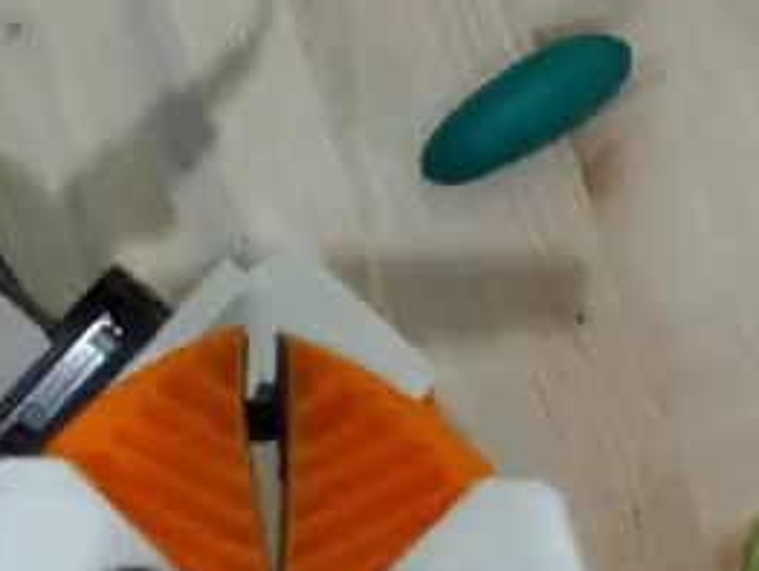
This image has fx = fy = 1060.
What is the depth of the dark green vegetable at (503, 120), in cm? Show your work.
Actual size: about 9.2 cm
Edge pixels: (421, 173), (626, 42)
Size in pixels = sqrt((626 - 421)^2 + (173 - 42)^2) = 243 px
Distance = focal length * actual size / size in pixels = 1060 * 9.2 / 243 = 40.1 cm
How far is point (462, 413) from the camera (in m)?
0.44
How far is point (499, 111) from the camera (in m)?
0.41
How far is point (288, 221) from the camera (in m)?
0.44
